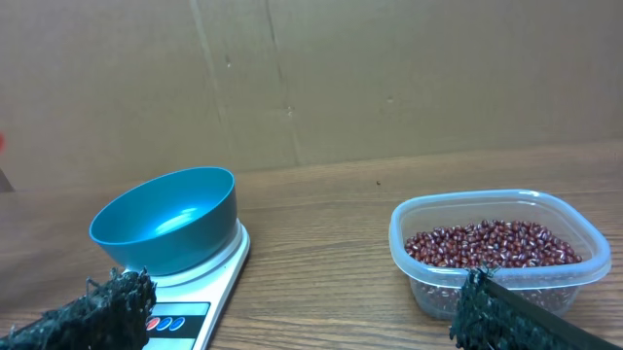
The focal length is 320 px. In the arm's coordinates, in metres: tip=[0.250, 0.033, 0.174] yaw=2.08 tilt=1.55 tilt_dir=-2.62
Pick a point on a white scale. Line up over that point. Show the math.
White scale: at (193, 291)
Spot straight below the gripper: below the image
Gap right in the image ≈ -0.158 m
Gap up in the image ≈ 0.180 m
Image right, in the arm's axes = (cos(yaw), sin(yaw)) = (cos(2.08), sin(2.08)) = (-0.487, 0.873)
Image up, in the arm's axes = (-sin(yaw), cos(yaw)) = (-0.873, -0.487)
Move = gap right × image right + gap up × image up = -0.158 × (-0.487, 0.873) + 0.180 × (-0.873, -0.487) = (-0.080, -0.226) m
Goal = tip + move = (0.250, 0.033) + (-0.080, -0.226) = (0.170, -0.193) m
Length of the move = √((-0.080)² + (-0.226)²) = 0.240 m
Already lined up (within 0.02 m)? 0.240 ≥ 0.02, so no
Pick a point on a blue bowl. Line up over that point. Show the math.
Blue bowl: at (191, 200)
Spot straight below the gripper: below the image
Gap right in the image ≈ -0.198 m
Gap up in the image ≈ 0.318 m
Image right, in the arm's axes = (cos(yaw), sin(yaw)) = (cos(2.08), sin(2.08)) = (-0.487, 0.873)
Image up, in the arm's axes = (-sin(yaw), cos(yaw)) = (-0.873, -0.487)
Move = gap right × image right + gap up × image up = -0.198 × (-0.487, 0.873) + 0.318 × (-0.873, -0.487) = (-0.181, -0.328) m
Goal = tip + move = (0.250, 0.033) + (-0.181, -0.328) = (0.069, -0.295) m
Length of the move = √((-0.181)² + (-0.328)²) = 0.375 m
Already lined up (within 0.02 m)? 0.375 ≥ 0.02, so no
